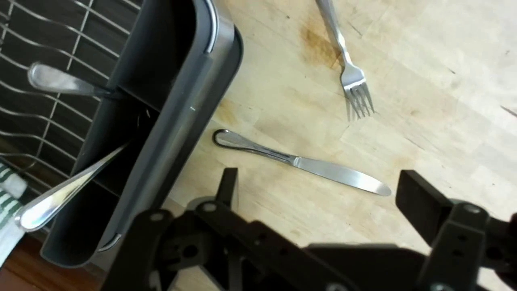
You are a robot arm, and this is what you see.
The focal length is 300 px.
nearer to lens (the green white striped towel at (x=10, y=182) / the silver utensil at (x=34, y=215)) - The silver utensil.
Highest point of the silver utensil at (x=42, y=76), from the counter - 22 centimetres.
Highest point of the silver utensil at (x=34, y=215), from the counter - 20 centimetres.
